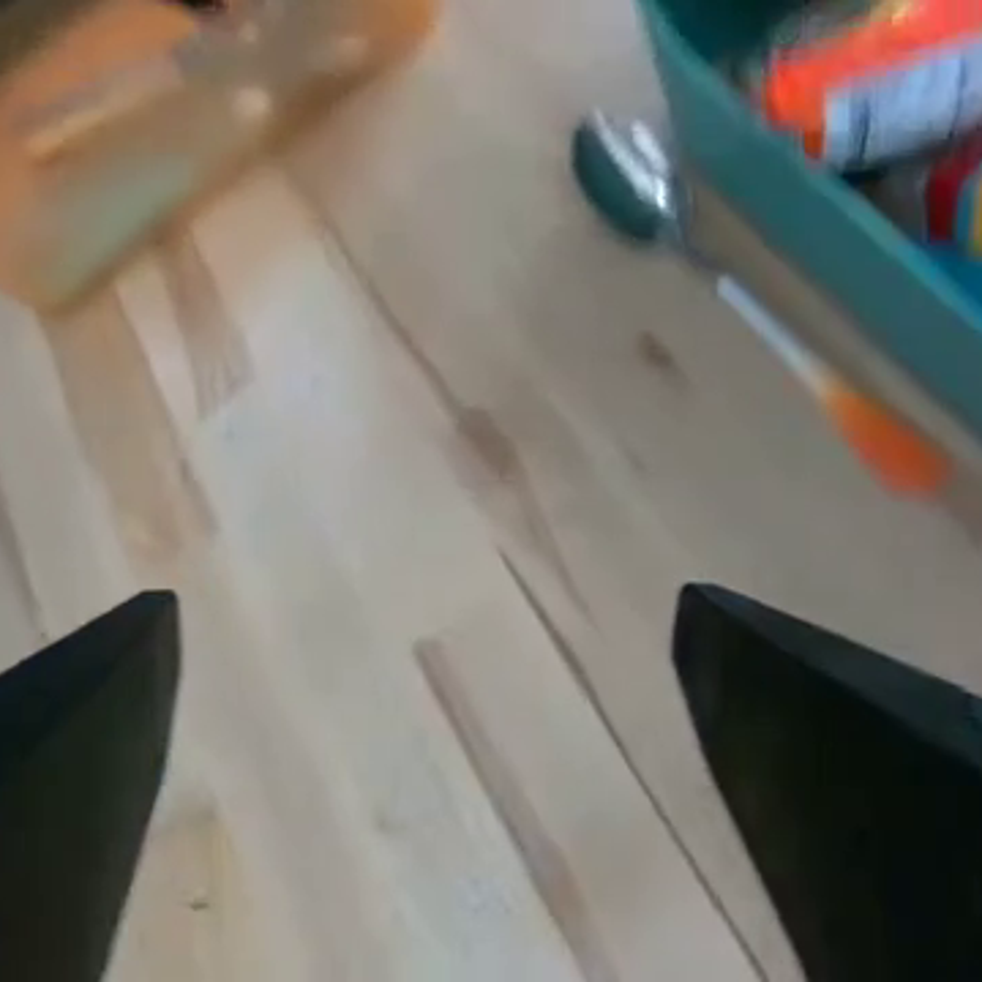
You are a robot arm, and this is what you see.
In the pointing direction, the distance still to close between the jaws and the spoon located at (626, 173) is 24 centimetres.
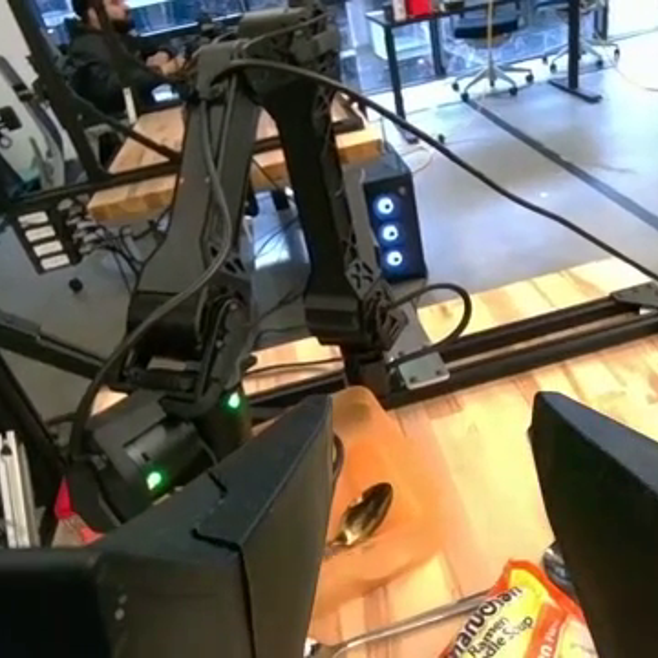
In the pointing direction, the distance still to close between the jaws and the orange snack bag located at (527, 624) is 21 centimetres.
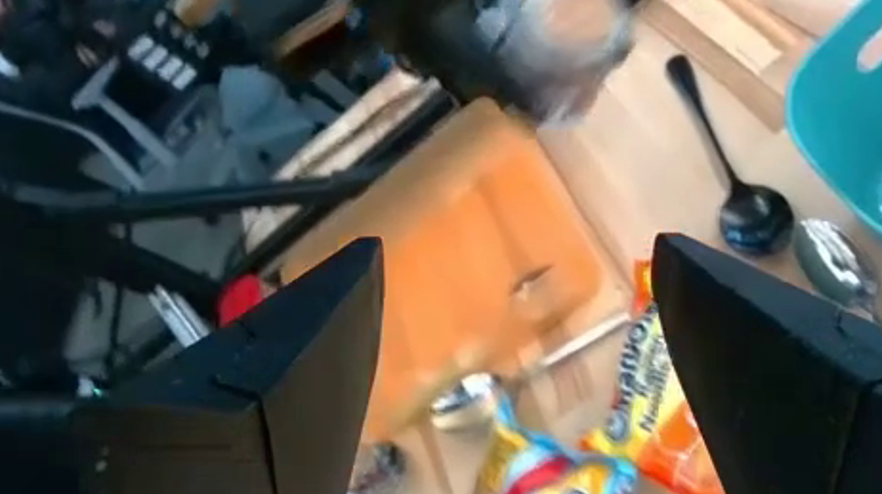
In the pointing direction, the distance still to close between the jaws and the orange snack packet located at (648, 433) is 17 centimetres.
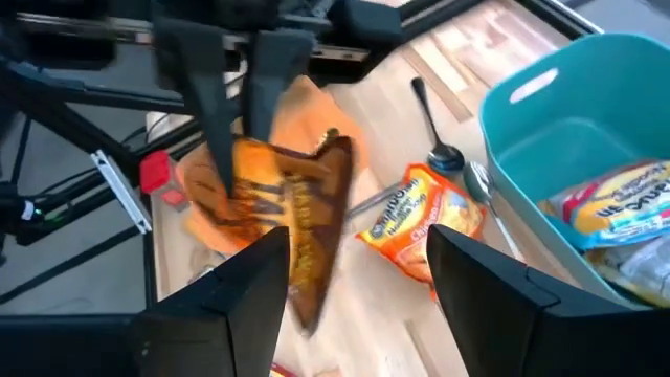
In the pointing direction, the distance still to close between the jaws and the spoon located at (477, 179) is 30 centimetres.
